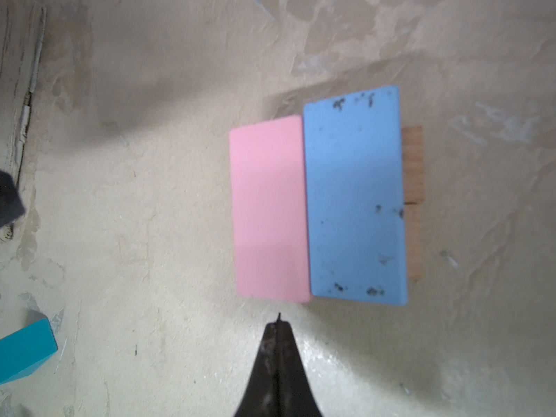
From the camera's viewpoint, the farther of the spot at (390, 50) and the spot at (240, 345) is the spot at (240, 345).
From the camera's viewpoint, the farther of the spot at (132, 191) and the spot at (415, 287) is the spot at (132, 191).
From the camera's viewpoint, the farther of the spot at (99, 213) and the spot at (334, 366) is the spot at (99, 213).
